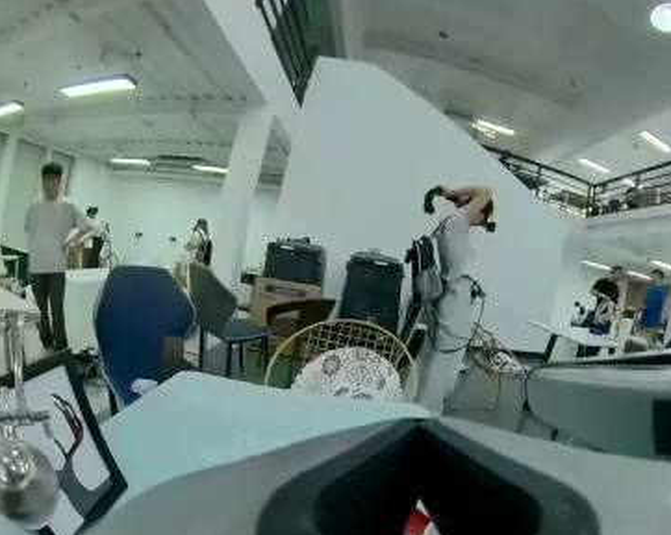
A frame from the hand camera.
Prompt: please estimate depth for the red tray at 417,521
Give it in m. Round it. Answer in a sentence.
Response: Measured from the camera, the red tray at 417,521 is 0.3 m away.

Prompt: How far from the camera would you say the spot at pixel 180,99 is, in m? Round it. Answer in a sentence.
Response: From the viewpoint of this photo, the spot at pixel 180,99 is 3.2 m away.

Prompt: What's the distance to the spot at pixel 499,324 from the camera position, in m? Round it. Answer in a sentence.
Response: In this image, the depth of the spot at pixel 499,324 is roughly 3.0 m.

